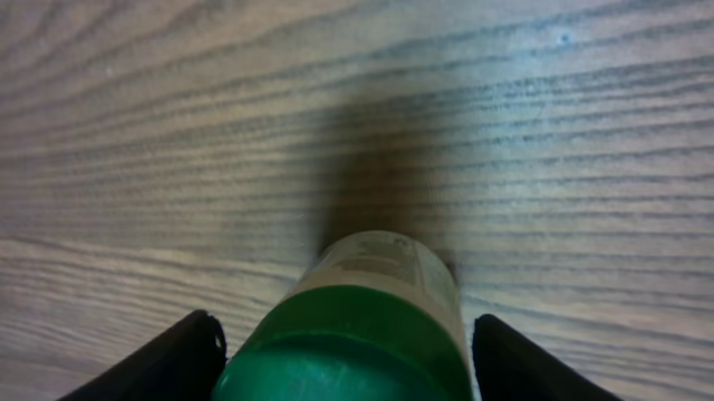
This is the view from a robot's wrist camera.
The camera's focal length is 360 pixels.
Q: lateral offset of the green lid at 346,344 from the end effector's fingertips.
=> 1 mm left
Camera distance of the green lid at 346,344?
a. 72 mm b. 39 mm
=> a
